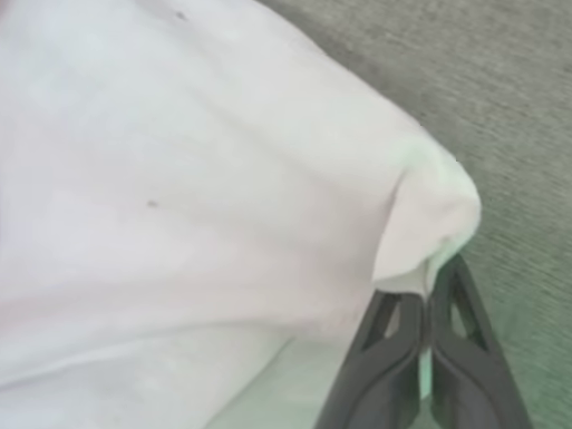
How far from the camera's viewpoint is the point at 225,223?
4.58 inches

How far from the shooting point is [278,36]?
12.0 centimetres

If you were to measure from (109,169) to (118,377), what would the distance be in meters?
0.040

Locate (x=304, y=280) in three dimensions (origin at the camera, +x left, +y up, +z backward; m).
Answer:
(-0.004, -0.013, -0.115)

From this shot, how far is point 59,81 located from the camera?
12.2 cm

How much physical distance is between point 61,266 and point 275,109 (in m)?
0.051

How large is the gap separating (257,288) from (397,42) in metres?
0.067

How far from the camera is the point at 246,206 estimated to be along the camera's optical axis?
11.6 centimetres

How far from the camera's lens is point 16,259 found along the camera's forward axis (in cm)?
12.3

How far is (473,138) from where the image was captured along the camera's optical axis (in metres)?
0.123

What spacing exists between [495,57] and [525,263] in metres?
0.051

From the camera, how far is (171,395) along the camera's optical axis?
0.113 metres

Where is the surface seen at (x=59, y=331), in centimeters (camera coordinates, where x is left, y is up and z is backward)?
(4.1, -2.1, -11.7)

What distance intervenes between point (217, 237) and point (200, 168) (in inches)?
0.57

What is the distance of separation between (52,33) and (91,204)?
0.036 m

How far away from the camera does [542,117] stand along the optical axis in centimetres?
12.1

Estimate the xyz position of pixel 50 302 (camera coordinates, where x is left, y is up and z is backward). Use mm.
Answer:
(43, -16, -119)

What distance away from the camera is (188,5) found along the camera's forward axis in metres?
0.127
